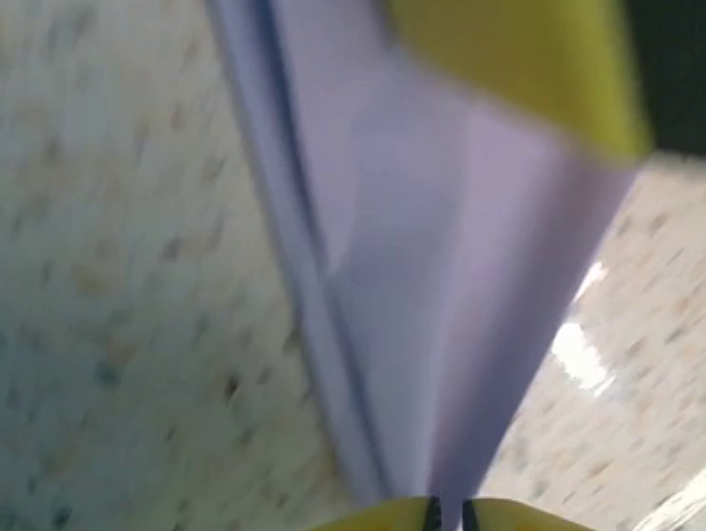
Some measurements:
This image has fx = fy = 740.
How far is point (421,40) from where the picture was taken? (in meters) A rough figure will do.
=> 0.09 meters.
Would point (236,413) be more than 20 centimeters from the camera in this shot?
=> No
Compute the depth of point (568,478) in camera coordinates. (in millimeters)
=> 119 millimeters or so.
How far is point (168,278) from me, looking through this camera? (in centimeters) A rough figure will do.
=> Looks like 10 centimeters.
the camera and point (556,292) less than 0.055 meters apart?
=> No
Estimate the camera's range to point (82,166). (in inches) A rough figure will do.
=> Close to 4 inches.
